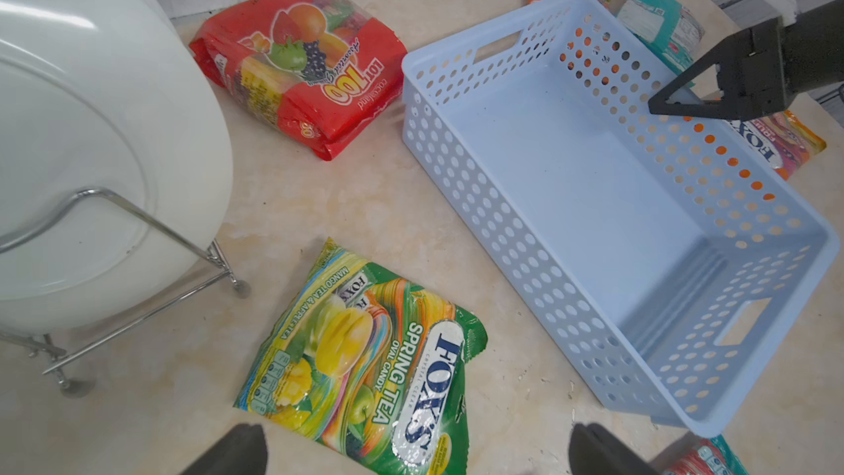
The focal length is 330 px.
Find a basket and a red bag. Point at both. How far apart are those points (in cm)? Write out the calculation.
Basket: pixel (646, 231), depth ≈ 34.6 cm
Red bag: pixel (299, 54), depth ≈ 29.9 cm
Gap in the image plane ≈ 37.6 cm
Depth gap = 34.6 - 29.9 = 4.7 cm
Total distance = √(gap in the image plane² + depth gap²) = √(37.6² + 4.7²) = 37.9 cm
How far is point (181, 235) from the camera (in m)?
0.20
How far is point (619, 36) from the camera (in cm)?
34.6
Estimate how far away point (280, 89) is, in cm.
27.3
